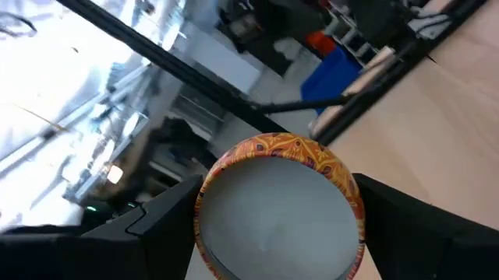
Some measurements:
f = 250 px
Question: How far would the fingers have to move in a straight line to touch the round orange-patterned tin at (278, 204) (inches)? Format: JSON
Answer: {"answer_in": 0.9}

